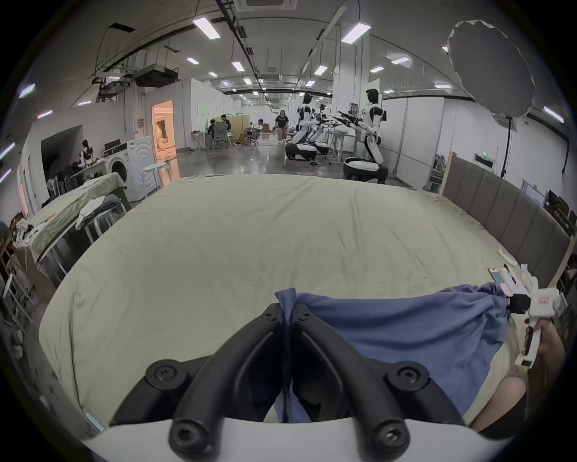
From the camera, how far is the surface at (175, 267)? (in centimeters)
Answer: 32.5
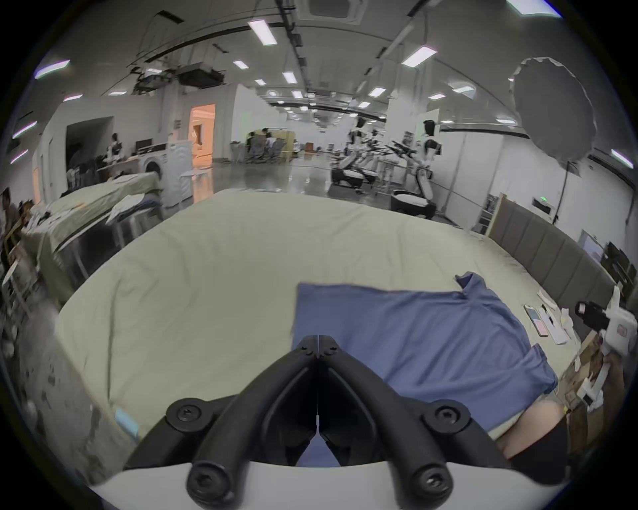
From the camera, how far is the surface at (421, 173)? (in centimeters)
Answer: 236.1
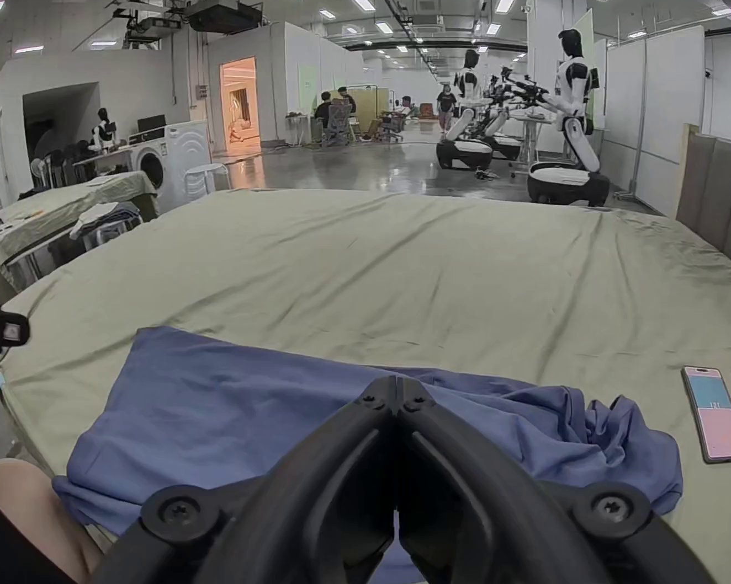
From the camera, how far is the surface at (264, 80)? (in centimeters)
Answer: 619.9
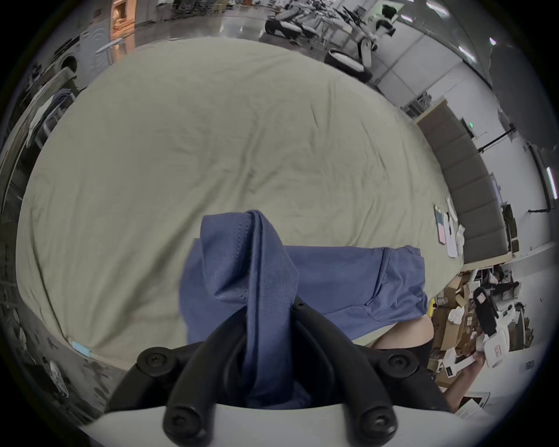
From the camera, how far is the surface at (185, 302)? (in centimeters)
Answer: 15.9
